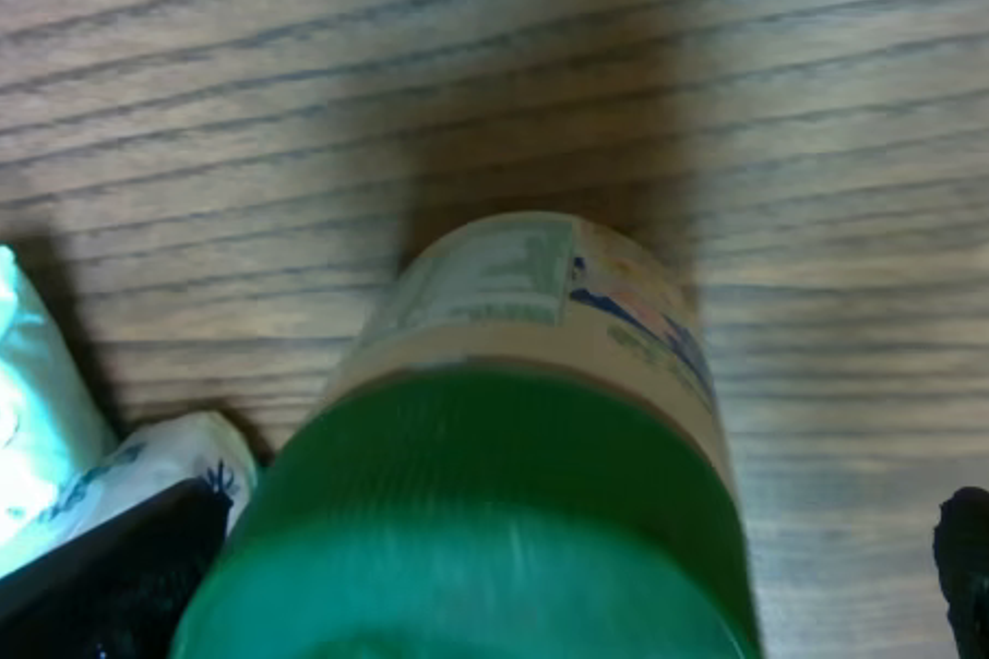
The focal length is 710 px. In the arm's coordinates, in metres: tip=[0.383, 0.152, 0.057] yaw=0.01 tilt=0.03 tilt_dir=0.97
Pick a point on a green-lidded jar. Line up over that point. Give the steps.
Green-lidded jar: at (492, 513)
Going straight down, the gripper lands at: (596, 315)
Gap right in the image ≈ -0.010 m
Gap up in the image ≈ 0.021 m (as if seen from straight overhead; perspective puts the point's pixel below the landing spot)
Image right, in the arm's axes = (cos(yaw), sin(yaw)) = (cos(0.01), sin(0.01)) = (1.000, 0.010)
Image up, in the arm's axes = (-sin(yaw), cos(yaw)) = (-0.010, 1.000)
Move = gap right × image right + gap up × image up = -0.010 × (1.000, 0.010) + 0.021 × (-0.010, 1.000) = (-0.010, 0.021) m
New position = tip + move = (0.383, 0.152) + (-0.010, 0.021) = (0.373, 0.173) m
Distance to move = √((-0.010)² + 0.021²) = 0.023 m
Lined up before moving (within 0.02 m)? 0.023 ≥ 0.02, so no
